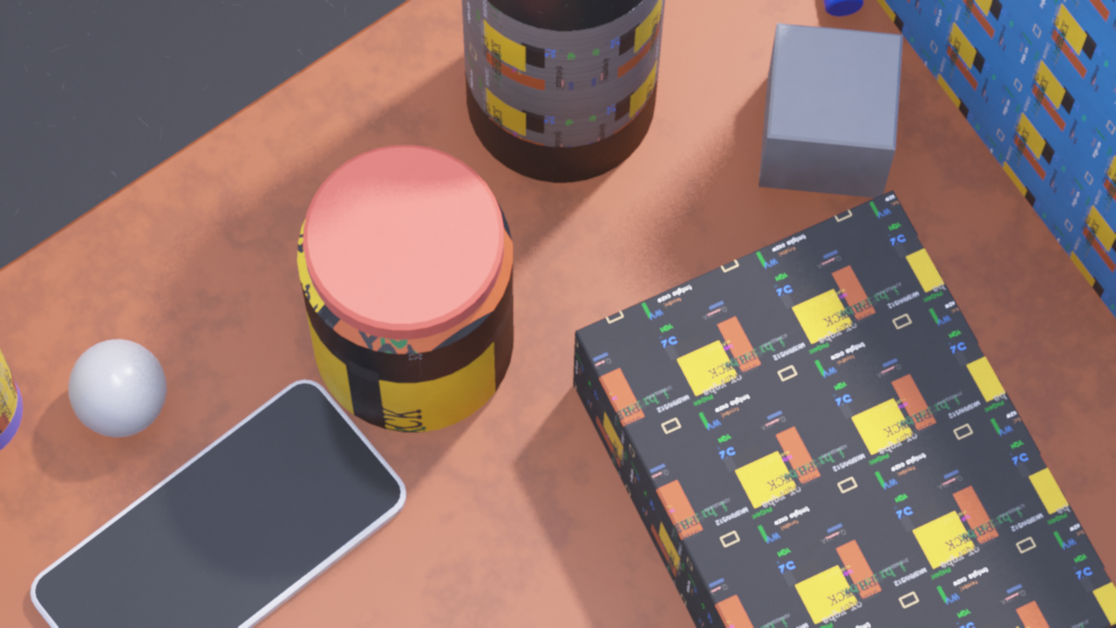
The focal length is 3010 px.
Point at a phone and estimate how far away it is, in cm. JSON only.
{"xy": [231, 525], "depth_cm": 131.0}
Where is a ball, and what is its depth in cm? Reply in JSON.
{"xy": [117, 388], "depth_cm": 129.7}
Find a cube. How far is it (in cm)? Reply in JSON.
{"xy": [831, 110], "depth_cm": 133.1}
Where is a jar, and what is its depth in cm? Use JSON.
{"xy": [408, 288], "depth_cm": 122.5}
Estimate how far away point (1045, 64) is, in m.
1.28
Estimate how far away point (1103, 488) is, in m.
1.33
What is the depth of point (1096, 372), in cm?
134.8
